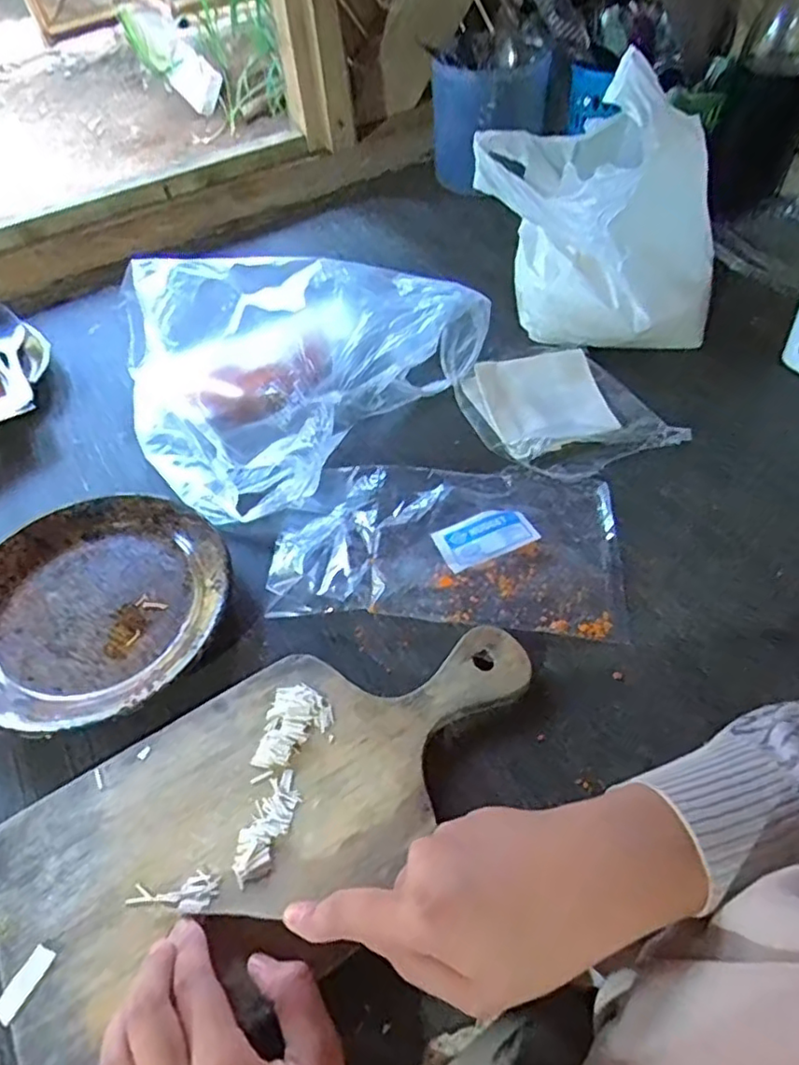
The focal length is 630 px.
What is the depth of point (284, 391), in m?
0.505
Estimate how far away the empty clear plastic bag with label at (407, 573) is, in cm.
46.5
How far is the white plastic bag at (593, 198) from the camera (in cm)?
57.5
